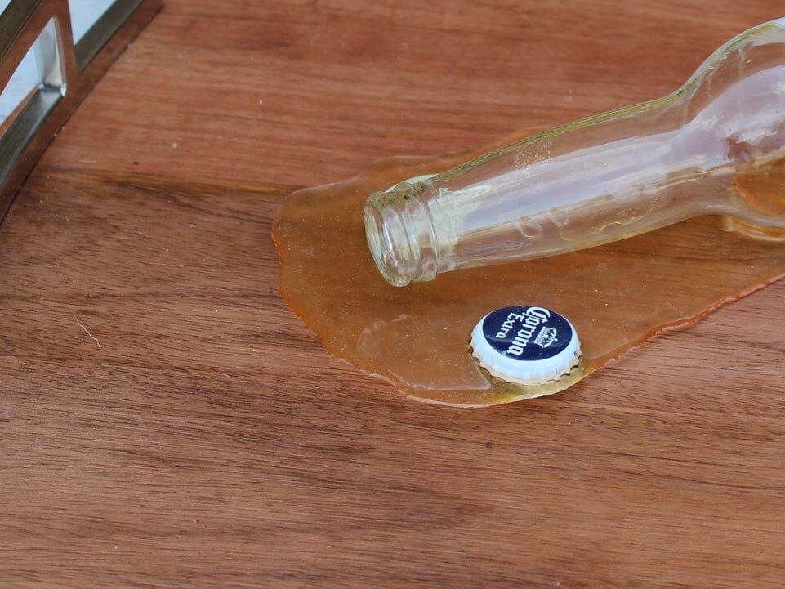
Which one is farther, camera-wise: pixel (502, 339) or pixel (343, 73)?
(A) pixel (343, 73)
(B) pixel (502, 339)
Answer:
A
Tell me the distance from the viewpoint to the corona bottle cap located at (525, 345).
(A) 97 cm
(B) 53 cm
Answer:
B
Depth to pixel (385, 105), please.
(A) 29 cm
(B) 14 cm
(C) 7 cm
(D) 61 cm
Answer:
D
Any idea how far pixel (343, 73) is from the corona bottle cap located at (525, 345)?
(A) 4 cm
(B) 8 cm
(C) 14 cm
(D) 25 cm
Answer:
C
Could you work out the distance between pixel (502, 339) and pixel (326, 122)?
(A) 3 cm
(B) 23 cm
(C) 11 cm
(D) 6 cm
Answer:
C
